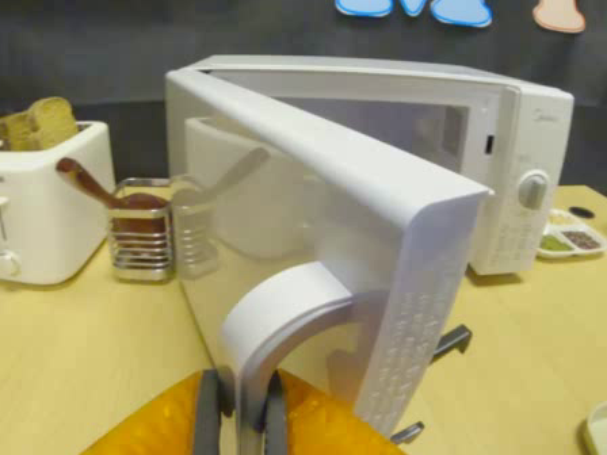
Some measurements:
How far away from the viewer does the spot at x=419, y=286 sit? 11.6 centimetres, roughly.
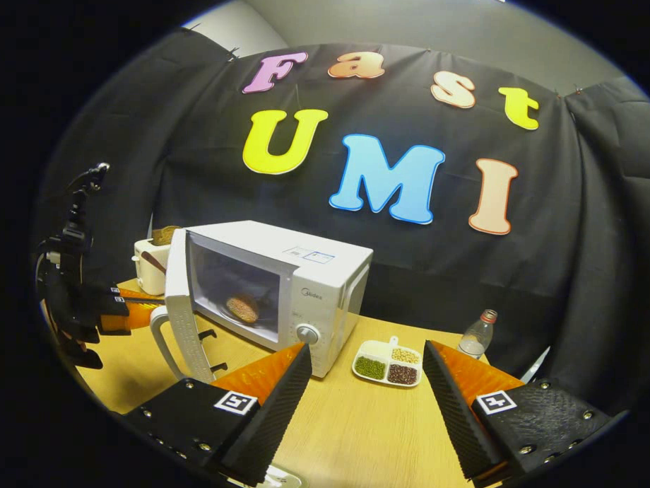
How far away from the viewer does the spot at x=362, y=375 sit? 38.4 centimetres, roughly.
